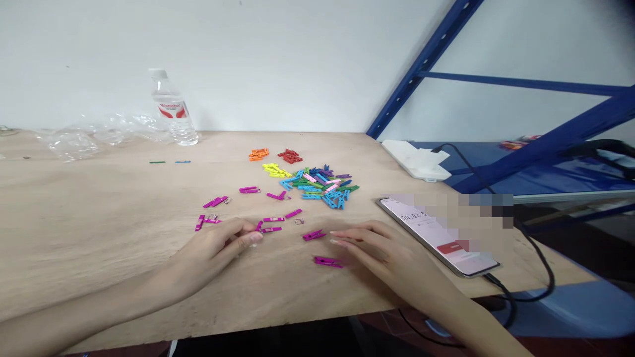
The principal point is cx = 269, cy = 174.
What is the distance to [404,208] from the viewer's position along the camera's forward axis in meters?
0.300

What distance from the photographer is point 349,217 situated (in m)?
0.282

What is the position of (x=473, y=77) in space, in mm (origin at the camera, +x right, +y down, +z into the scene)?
(565, -356, 439)

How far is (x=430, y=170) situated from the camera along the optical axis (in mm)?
389

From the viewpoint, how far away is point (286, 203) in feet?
0.990

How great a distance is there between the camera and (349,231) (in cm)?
20.7

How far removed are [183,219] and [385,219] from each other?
353 millimetres

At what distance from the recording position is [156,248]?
23.0 cm

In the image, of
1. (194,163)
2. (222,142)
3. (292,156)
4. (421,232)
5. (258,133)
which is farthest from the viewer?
(258,133)

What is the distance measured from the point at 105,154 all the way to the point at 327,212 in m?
0.561

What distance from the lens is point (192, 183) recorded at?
13.24 inches

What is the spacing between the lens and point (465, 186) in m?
0.363

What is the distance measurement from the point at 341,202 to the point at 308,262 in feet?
0.491

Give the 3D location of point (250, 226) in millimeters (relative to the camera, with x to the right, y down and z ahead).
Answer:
(-25, 89, 208)

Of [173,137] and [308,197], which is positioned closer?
[308,197]

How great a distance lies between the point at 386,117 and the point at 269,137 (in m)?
0.436

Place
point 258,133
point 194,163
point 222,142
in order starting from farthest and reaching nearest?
1. point 258,133
2. point 222,142
3. point 194,163

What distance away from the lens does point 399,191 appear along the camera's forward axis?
350mm

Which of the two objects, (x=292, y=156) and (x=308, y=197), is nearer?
(x=308, y=197)

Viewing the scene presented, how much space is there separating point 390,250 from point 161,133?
2.027 ft

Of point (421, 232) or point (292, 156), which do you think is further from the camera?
point (292, 156)

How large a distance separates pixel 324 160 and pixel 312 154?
0.043 m

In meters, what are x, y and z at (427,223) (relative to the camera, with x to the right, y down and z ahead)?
(0.271, 0.109, 0.271)
